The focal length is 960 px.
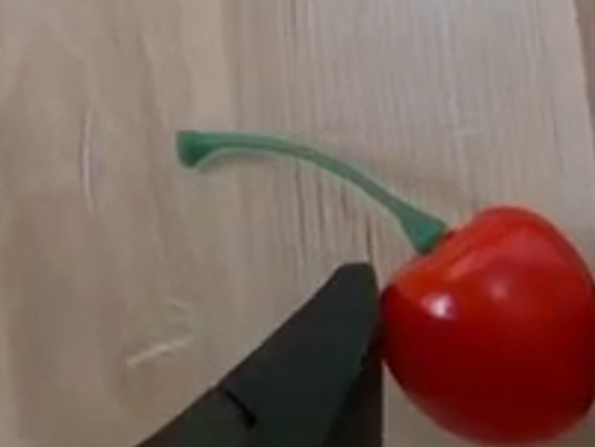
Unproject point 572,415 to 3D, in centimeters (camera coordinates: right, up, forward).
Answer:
(2.9, -2.0, 9.9)

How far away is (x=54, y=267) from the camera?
4.74 inches

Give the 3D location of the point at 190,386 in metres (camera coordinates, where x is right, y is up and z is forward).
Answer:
(-0.012, -0.019, 0.119)

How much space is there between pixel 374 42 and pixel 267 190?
0.074ft

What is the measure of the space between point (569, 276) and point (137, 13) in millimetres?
62

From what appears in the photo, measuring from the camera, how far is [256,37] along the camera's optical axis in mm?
120

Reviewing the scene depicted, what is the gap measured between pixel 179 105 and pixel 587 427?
64 millimetres

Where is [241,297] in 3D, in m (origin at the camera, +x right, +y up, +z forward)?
(-0.006, -0.009, 0.119)

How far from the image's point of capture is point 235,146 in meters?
0.119

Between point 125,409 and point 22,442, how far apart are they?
1.3 cm

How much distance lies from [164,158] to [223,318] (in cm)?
2.1

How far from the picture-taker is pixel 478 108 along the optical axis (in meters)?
0.118

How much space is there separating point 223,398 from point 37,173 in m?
0.056

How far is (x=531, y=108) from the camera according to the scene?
0.118 meters

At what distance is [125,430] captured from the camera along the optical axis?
120 millimetres

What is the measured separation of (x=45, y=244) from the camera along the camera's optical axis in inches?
4.75

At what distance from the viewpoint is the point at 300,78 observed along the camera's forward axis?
0.391 feet

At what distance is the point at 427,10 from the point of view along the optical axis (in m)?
0.119
